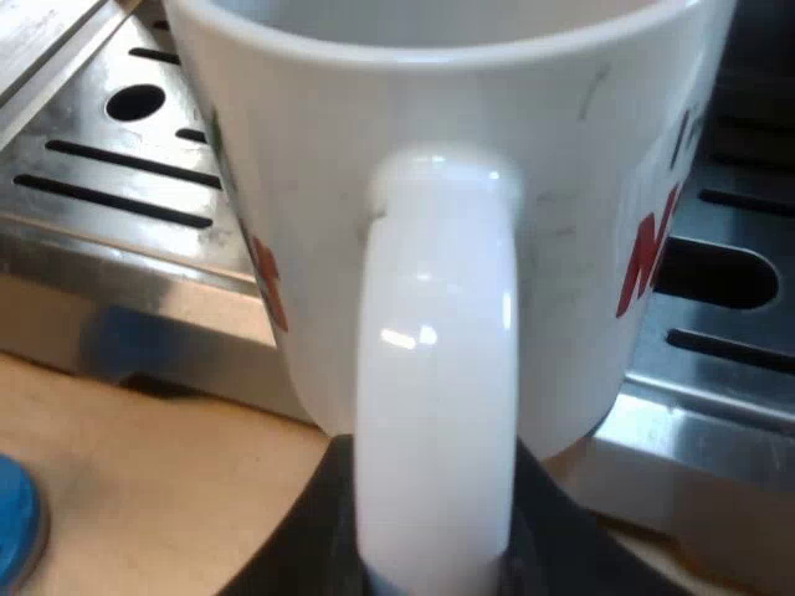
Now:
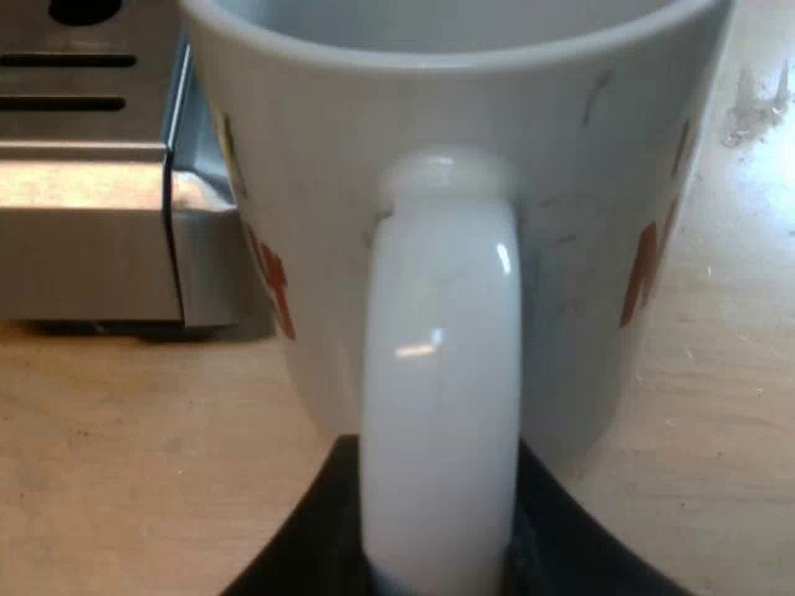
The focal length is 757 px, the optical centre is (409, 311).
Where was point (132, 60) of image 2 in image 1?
out of view
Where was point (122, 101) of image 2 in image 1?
out of view
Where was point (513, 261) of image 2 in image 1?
moved
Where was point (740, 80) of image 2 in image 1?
out of view
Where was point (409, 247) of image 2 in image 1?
moved
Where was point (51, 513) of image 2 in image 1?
out of view
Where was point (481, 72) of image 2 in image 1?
moved
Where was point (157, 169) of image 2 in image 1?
out of view
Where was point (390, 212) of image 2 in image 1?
moved
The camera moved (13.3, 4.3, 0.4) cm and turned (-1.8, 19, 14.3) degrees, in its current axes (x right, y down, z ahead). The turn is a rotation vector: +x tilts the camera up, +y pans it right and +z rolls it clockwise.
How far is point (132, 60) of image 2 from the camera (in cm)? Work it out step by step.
Match in image 1: out of view, so can't triangulate
Depth by eye ≈ 19.8 cm
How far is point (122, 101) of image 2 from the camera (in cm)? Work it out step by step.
Match in image 1: out of view, so can't triangulate
Depth by eye ≈ 18.8 cm
